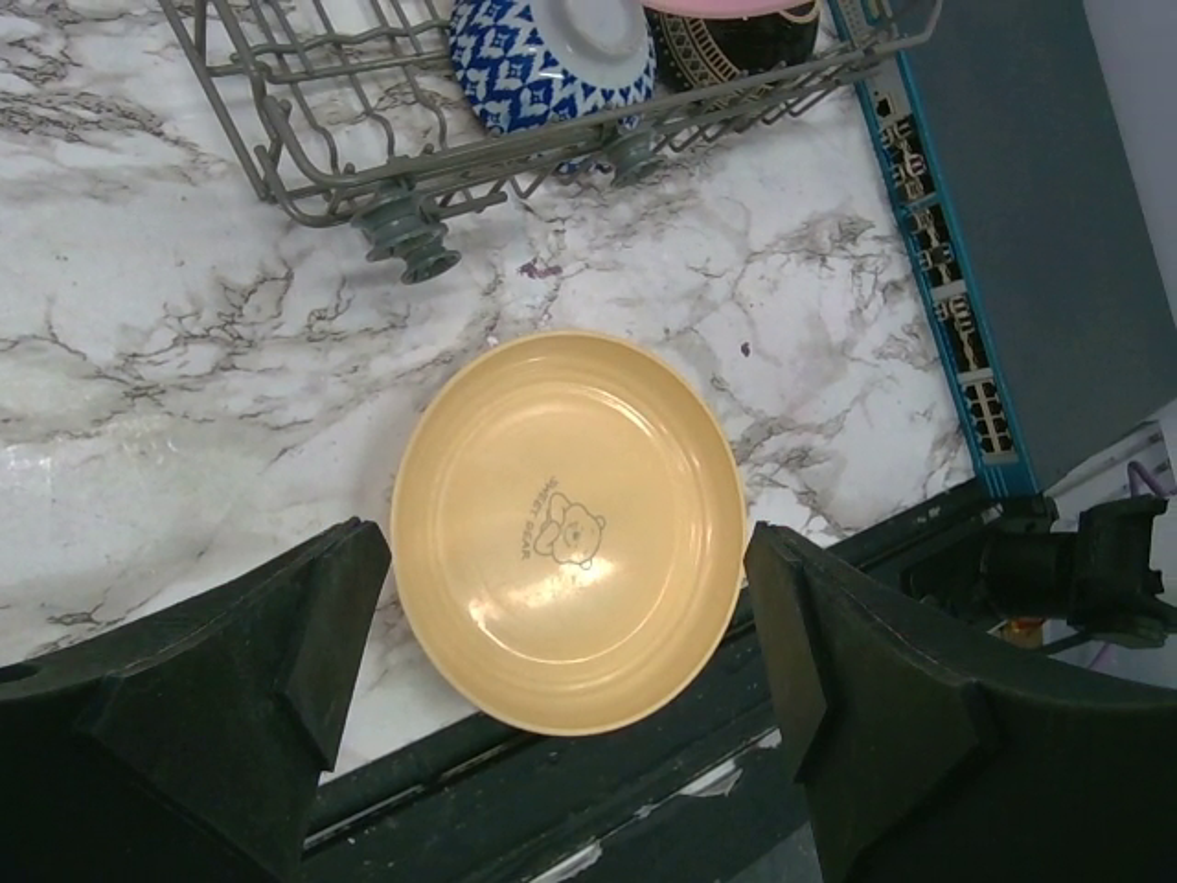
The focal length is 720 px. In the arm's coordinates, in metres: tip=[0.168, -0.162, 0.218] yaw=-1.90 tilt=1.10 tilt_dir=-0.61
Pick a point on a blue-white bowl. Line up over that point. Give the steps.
Blue-white bowl: pixel (537, 63)
Going straight down, the gripper lands at: (358, 553)
Error right in the image ≈ 0.060 m
Error up in the image ≈ 0.233 m
Image right, in the arm's axes = (cos(yaw), sin(yaw)) = (cos(-1.90), sin(-1.90)) = (-0.323, -0.946)
Image up, in the arm's axes = (-sin(yaw), cos(yaw)) = (0.946, -0.323)
Move = error right · image right + error up · image up = 0.060 · (-0.323, -0.946) + 0.233 · (0.946, -0.323) = (0.201, -0.132) m
New position = tip + move = (0.168, -0.162) + (0.201, -0.132) = (0.369, -0.294) m
Distance to move = √(0.201² + (-0.132)²) = 0.240 m
Lined up to begin with (within 0.02 m)? 0.240 ≥ 0.02, so no
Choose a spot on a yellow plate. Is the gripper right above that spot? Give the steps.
Yellow plate: pixel (571, 495)
Going straight down, the gripper lands at: (358, 553)
Error right in the image ≈ 0.108 m
Error up in the image ≈ 0.031 m
Image right, in the arm's axes = (cos(yaw), sin(yaw)) = (cos(-1.90), sin(-1.90)) = (-0.323, -0.946)
Image up, in the arm's axes = (-sin(yaw), cos(yaw)) = (0.946, -0.323)
Move = error right · image right + error up · image up = 0.108 · (-0.323, -0.946) + 0.031 · (0.946, -0.323) = (-0.006, -0.112) m
New position = tip + move = (0.168, -0.162) + (-0.006, -0.112) = (0.162, -0.274) m
Distance to move = √((-0.006)² + (-0.112)²) = 0.112 m
Lined up (within 0.02 m)? 0.112 ≥ 0.02, so no
